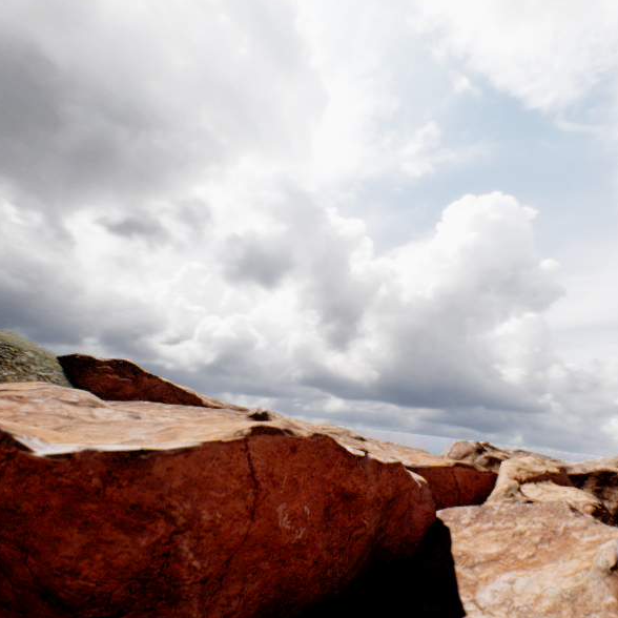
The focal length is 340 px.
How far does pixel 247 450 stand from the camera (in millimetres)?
13487

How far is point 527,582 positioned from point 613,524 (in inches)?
793

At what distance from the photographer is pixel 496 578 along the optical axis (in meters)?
17.8

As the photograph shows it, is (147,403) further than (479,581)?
Yes

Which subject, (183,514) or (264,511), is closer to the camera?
(183,514)

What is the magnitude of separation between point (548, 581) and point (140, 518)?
1901 centimetres

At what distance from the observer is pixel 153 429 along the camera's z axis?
16.0 meters

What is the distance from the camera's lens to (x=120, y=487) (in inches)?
422

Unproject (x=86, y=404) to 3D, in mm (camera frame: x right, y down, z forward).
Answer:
(-13823, 6004, 21207)

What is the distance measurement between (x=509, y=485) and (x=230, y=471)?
32.6 m

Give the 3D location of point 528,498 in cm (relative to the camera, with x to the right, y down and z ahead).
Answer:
(2061, 1791, 3120)

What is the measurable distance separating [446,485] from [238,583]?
29.5m

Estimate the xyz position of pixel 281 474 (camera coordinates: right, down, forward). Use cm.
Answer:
(-116, 706, 1425)

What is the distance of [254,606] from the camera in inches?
548

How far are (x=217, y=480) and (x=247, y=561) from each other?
155 inches

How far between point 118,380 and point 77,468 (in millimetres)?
49418

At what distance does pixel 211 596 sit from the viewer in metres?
12.4

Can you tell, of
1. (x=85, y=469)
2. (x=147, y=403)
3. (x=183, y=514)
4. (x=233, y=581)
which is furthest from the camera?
(x=147, y=403)

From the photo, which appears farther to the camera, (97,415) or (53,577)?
(97,415)

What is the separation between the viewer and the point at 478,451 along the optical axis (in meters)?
52.7

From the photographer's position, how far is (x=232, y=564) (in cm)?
1290

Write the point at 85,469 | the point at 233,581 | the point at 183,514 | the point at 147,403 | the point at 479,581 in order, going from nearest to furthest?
the point at 85,469 < the point at 183,514 < the point at 233,581 < the point at 479,581 < the point at 147,403

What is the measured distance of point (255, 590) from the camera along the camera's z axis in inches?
545
